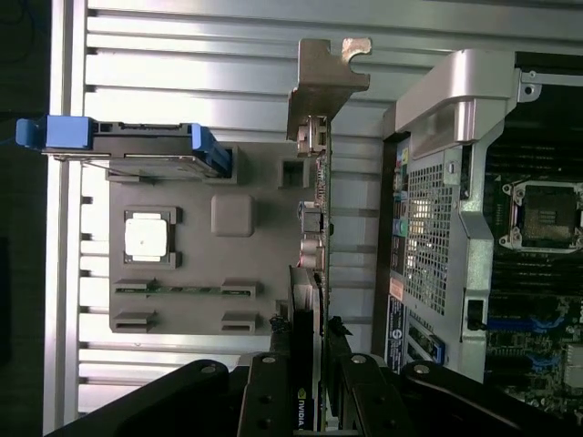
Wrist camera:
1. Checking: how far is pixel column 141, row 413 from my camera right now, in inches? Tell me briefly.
Pixel column 141, row 413 is at a depth of 3.1 inches.
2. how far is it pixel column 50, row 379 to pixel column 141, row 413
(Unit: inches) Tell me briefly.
Taking depth into account, pixel column 50, row 379 and pixel column 141, row 413 are 16.2 inches apart.
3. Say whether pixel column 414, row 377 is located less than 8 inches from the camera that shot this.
Yes.
